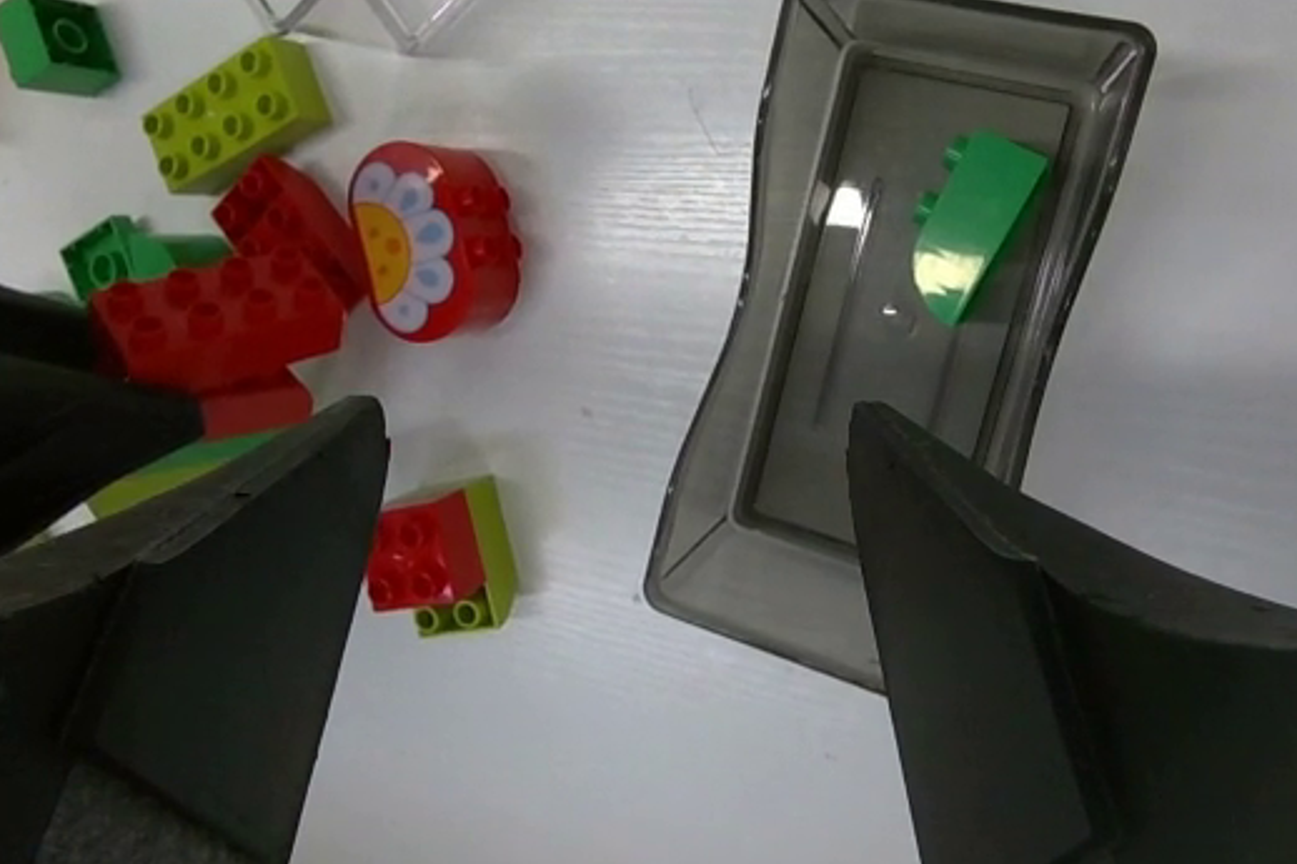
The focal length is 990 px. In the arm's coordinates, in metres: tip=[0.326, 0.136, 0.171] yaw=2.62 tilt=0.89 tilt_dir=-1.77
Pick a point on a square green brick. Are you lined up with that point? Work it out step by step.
Square green brick: at (53, 38)
Spot straight below the gripper: (822, 342)
Error right in the picture: about -0.277 m
Error up in the picture: about 0.104 m
Picture right, in the arm's axes = (cos(yaw), sin(yaw)) = (cos(2.62), sin(2.62)) = (-0.867, 0.498)
Picture up, in the arm's axes = (-sin(yaw), cos(yaw)) = (-0.498, -0.867)
Move = error right * picture right + error up * picture up = -0.277 * (-0.867, 0.498) + 0.104 * (-0.498, -0.867) = (0.188, -0.228) m
Goal = tip + move = (0.326, 0.136) + (0.188, -0.228) = (0.514, -0.092) m
Distance to move = sqrt(0.188^2 + (-0.228)^2) = 0.296 m
Lined up (within 0.02 m)? 0.296 >= 0.02, so no
